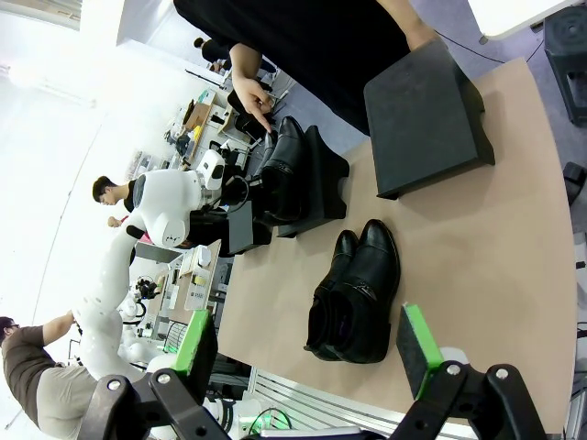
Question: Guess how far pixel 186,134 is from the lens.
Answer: 13.7 ft

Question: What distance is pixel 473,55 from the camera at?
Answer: 4.9 ft

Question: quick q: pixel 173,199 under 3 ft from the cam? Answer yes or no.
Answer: yes

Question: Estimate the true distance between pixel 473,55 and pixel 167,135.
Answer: 14.6 ft

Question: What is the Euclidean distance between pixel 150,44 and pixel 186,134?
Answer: 4.5 ft

